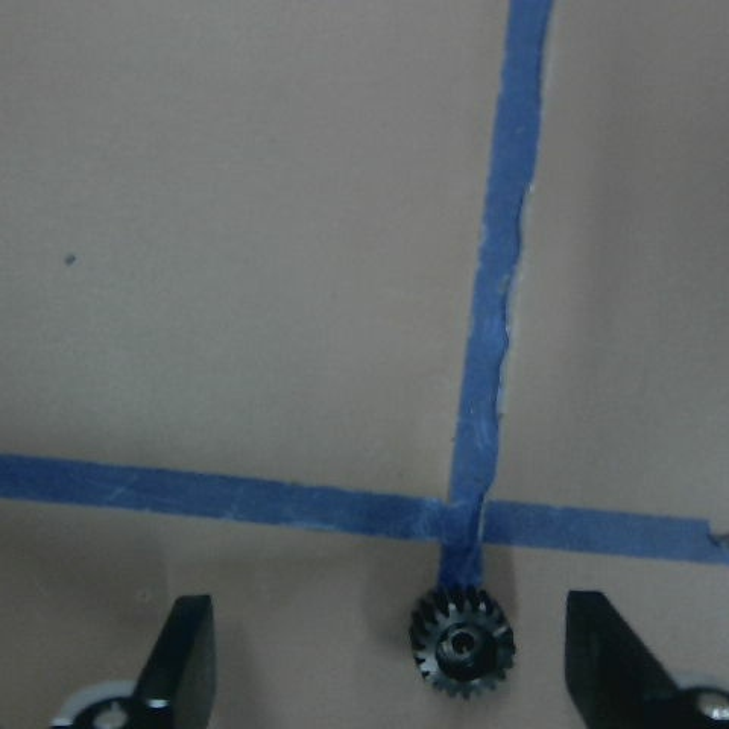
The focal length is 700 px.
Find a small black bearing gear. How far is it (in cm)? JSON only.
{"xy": [460, 637], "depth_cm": 15.4}
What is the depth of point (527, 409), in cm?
15.7
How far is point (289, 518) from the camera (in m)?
0.158
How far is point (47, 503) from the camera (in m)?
0.158
